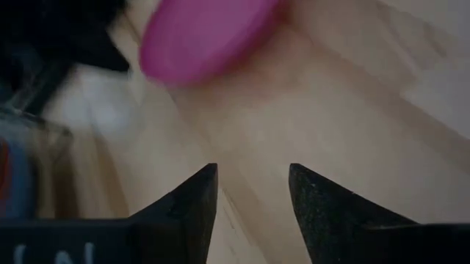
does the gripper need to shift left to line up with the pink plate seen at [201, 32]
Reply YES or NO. YES
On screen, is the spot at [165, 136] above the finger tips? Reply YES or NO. YES
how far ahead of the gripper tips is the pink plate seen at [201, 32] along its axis 0.195 metres
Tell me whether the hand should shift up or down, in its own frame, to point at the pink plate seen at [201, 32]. up
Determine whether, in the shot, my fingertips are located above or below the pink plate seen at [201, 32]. below
